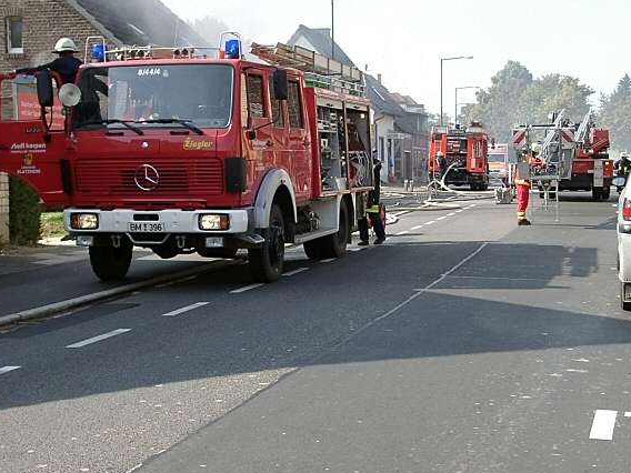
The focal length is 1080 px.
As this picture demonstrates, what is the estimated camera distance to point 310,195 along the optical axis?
47.9ft

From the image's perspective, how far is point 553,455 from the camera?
214 inches

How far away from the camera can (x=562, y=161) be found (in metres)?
34.7

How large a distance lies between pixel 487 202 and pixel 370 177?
2009 centimetres

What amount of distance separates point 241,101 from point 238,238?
1.54 m

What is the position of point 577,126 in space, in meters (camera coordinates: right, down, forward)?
(9.43, -3.98, 38.84)

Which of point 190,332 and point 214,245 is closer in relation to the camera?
point 190,332

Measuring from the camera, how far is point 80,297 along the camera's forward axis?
11.5 meters

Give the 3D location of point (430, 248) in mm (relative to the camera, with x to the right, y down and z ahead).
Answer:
(1899, 193, 17851)

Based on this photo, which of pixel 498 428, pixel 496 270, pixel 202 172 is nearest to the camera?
pixel 498 428

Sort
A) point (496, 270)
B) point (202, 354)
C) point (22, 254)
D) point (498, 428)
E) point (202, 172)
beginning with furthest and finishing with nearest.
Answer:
point (22, 254) > point (496, 270) > point (202, 172) > point (202, 354) > point (498, 428)

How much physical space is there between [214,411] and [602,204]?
29.8m

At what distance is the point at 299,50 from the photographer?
1504 cm

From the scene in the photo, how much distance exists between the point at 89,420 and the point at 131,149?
243 inches

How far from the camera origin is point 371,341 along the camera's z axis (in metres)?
8.68

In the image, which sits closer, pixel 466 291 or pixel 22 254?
pixel 466 291

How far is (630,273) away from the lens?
1005cm

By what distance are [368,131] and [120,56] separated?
5.80 meters

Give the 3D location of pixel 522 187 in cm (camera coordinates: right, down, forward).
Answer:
(455, -109, 2370)

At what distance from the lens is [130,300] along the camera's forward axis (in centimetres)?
1145

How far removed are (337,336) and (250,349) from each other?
853 mm

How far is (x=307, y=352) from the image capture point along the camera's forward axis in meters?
8.20

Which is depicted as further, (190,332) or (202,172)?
(202,172)
